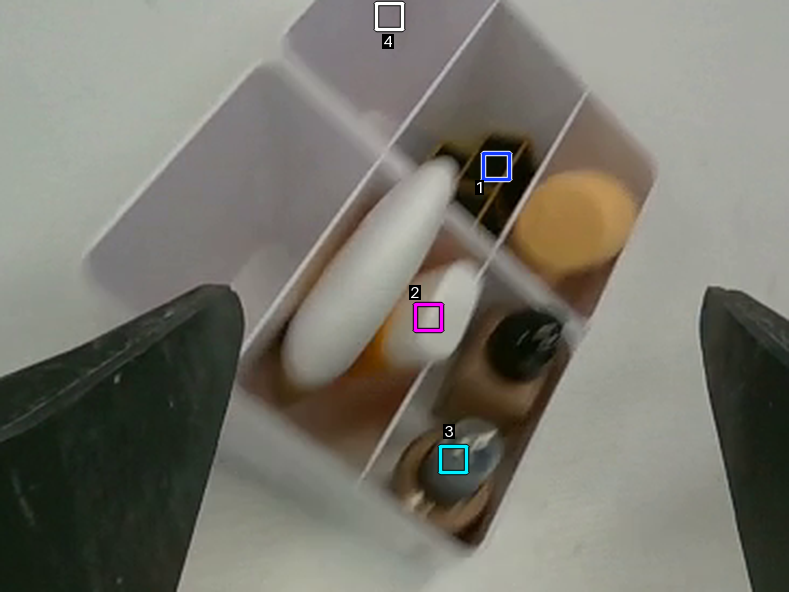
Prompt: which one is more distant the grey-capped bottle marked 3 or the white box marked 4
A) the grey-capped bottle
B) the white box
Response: B

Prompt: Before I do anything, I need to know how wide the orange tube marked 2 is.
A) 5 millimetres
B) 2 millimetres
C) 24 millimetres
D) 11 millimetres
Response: C

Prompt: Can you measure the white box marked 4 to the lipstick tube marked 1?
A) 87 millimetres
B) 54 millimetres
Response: A

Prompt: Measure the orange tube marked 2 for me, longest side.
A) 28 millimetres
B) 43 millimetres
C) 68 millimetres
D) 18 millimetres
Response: B

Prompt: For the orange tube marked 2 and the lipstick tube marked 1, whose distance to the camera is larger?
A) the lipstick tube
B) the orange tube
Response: A

